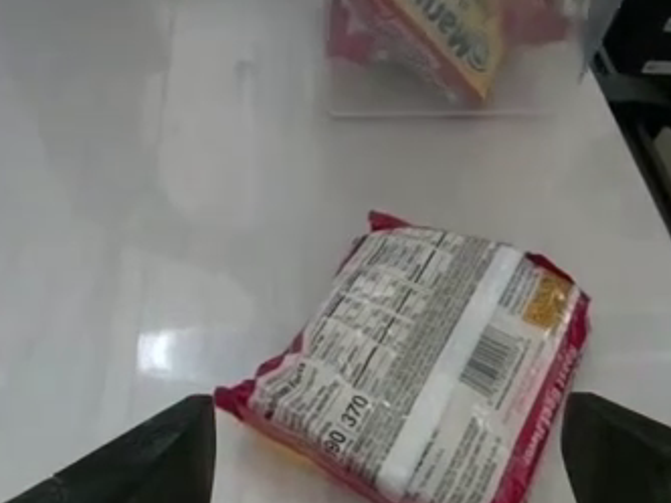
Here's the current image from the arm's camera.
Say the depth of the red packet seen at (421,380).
23.6 centimeters
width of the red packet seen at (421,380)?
9.3 centimeters
